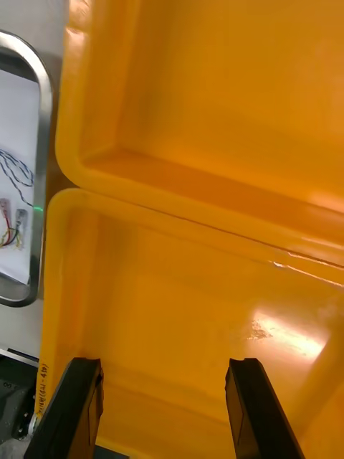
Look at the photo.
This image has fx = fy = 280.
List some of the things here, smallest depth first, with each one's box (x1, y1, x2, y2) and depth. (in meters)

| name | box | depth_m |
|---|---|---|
| metal tray | [0, 31, 54, 307] | 0.214 |
| yellow plastic bin | [57, 0, 344, 265] | 0.222 |
| white paper | [0, 70, 39, 283] | 0.237 |
| yellow plastic bin | [36, 189, 344, 459] | 0.305 |

